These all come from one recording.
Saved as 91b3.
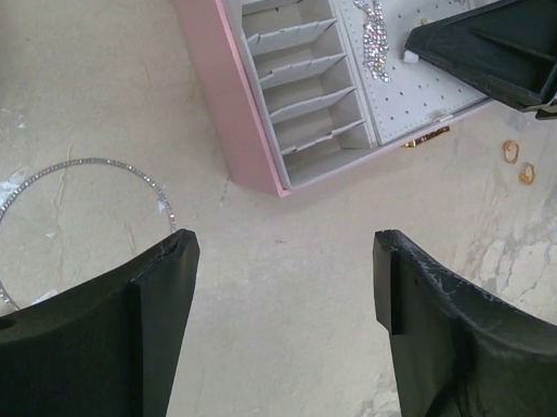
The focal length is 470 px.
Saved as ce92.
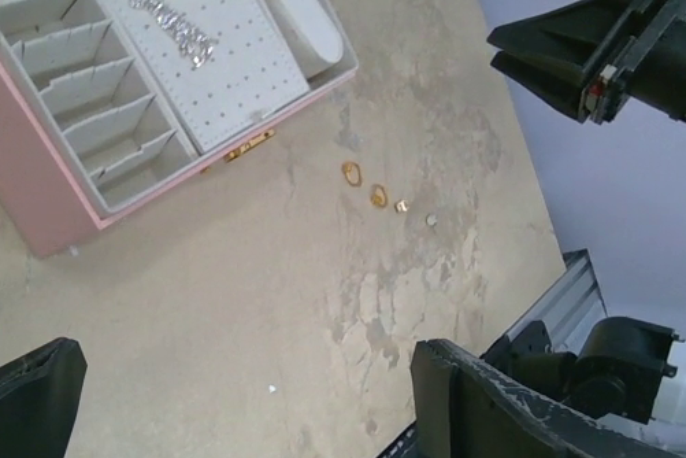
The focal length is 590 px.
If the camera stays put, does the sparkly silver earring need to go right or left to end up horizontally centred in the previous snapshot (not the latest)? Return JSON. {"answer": "left"}
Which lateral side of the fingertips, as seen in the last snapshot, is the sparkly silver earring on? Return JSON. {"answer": "left"}
